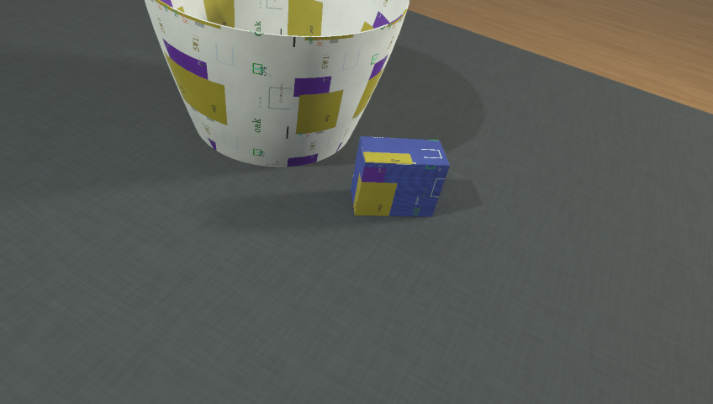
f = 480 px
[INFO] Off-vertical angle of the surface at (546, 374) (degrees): 90
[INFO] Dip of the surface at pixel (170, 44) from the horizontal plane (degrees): 79
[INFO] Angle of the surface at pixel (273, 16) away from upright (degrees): 13
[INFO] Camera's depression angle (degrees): 42
